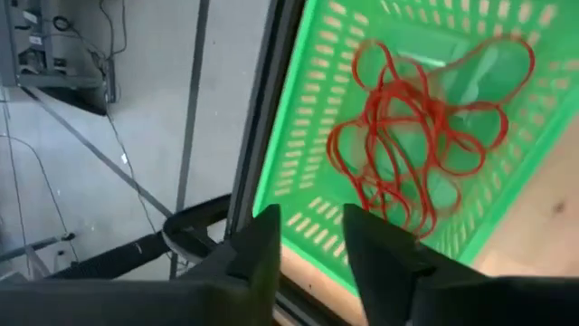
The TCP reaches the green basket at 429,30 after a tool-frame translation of 0.063 m to the right, 0.070 m up and 0.074 m forward.
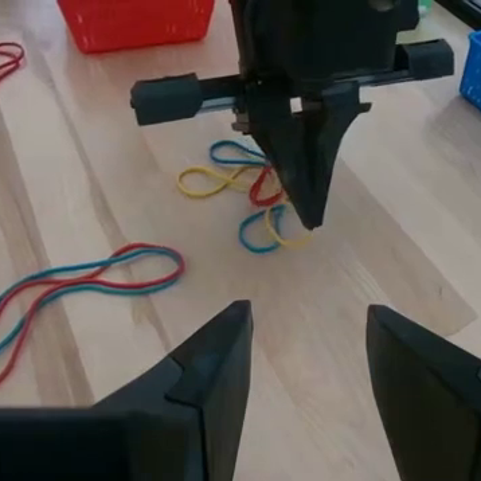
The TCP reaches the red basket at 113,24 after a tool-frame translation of 0.156 m to the left, 0.104 m up and 0.339 m forward.
